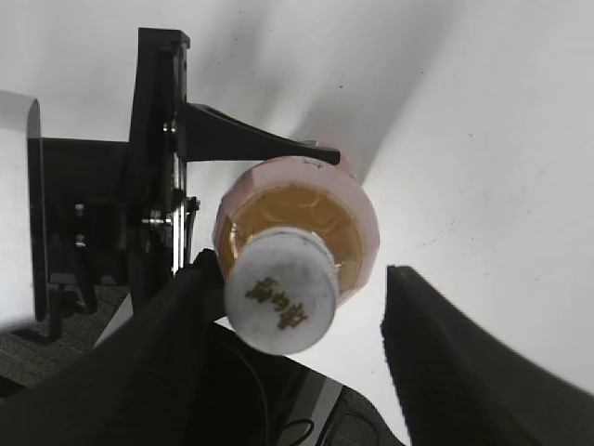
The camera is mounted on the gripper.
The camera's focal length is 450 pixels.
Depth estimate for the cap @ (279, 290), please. About 11.1 cm
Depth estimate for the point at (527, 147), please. About 30.1 cm
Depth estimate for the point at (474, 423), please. About 6.5 cm
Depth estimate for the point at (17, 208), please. About 12.0 cm
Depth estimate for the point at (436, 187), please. About 31.6 cm
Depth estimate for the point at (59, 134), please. About 34.8 cm
